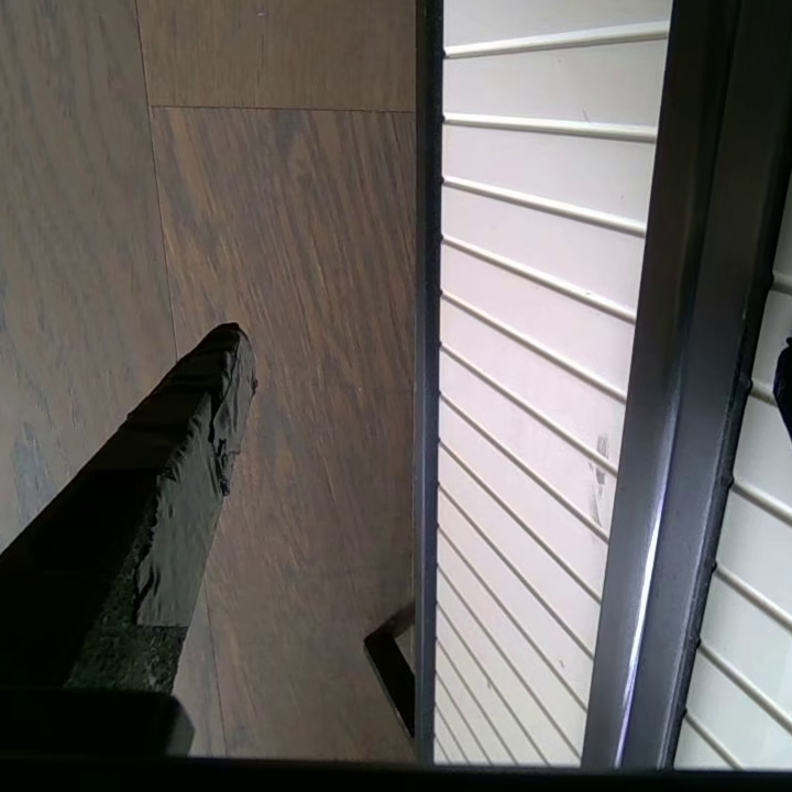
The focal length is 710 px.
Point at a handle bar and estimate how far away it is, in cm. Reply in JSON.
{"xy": [692, 386], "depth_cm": 14.3}
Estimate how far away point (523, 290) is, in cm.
21.7
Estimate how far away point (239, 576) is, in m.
0.42
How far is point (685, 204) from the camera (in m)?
0.13
